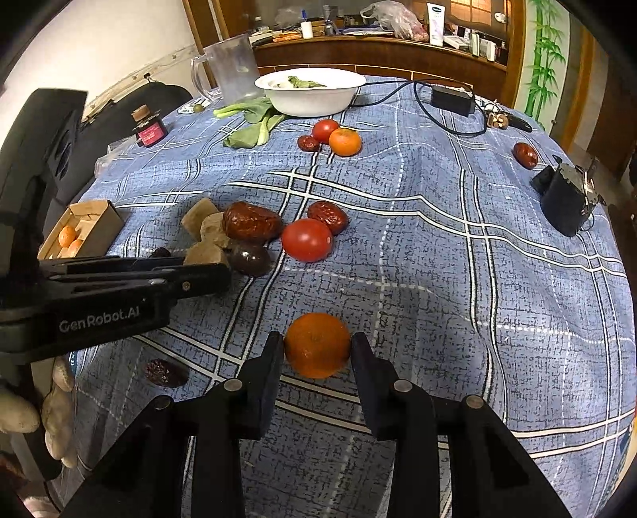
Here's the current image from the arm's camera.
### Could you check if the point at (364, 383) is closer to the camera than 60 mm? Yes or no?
No

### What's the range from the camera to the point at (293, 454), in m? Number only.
0.103

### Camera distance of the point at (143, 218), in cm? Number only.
22.7

